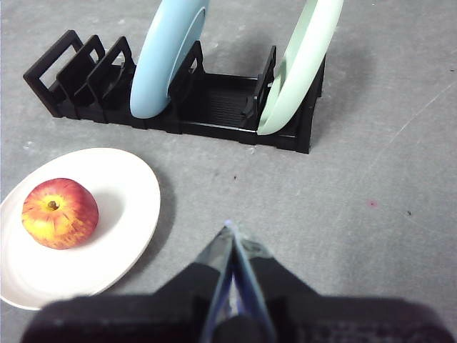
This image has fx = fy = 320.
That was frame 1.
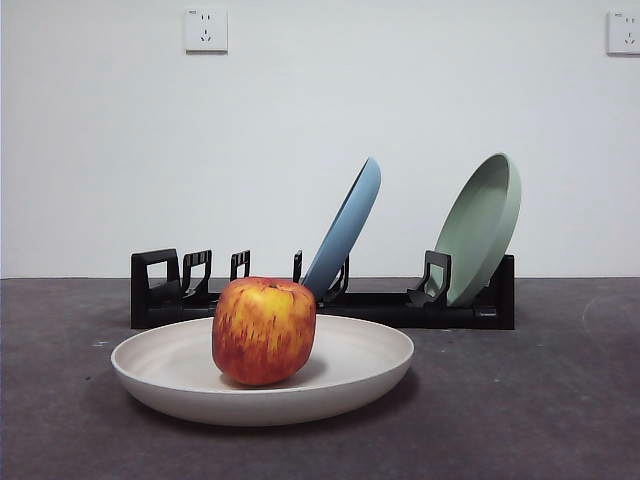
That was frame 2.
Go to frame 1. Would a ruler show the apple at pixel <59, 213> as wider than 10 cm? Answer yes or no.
No.
